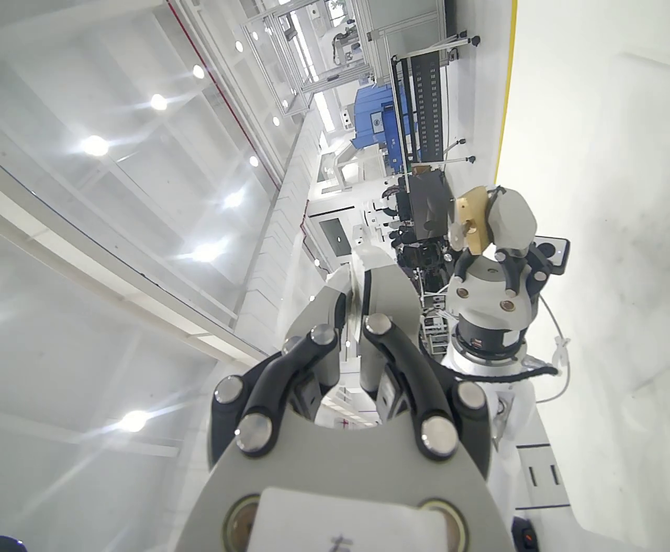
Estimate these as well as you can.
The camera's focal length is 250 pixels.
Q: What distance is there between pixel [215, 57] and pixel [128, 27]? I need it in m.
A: 1.3m.
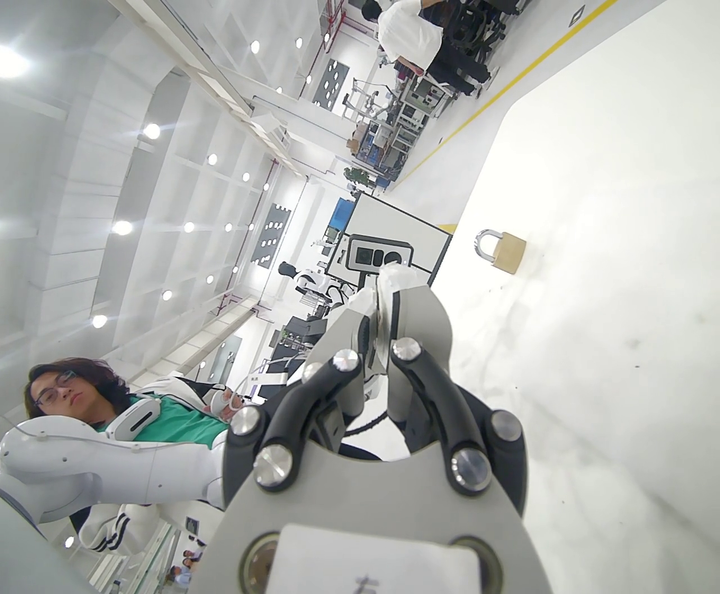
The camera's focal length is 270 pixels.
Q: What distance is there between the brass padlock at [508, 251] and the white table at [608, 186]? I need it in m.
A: 0.1m.
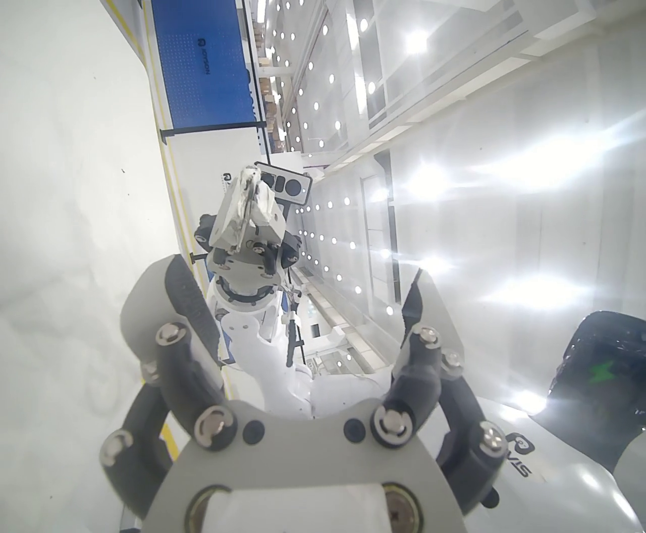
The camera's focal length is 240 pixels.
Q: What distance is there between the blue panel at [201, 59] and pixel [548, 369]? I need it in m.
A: 6.1m.
